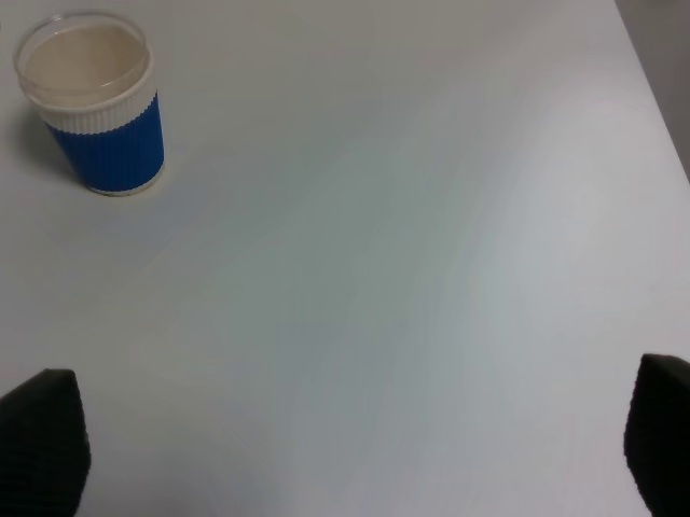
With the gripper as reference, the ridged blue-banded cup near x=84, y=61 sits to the left.
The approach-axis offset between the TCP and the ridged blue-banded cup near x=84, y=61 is 30.1 cm.
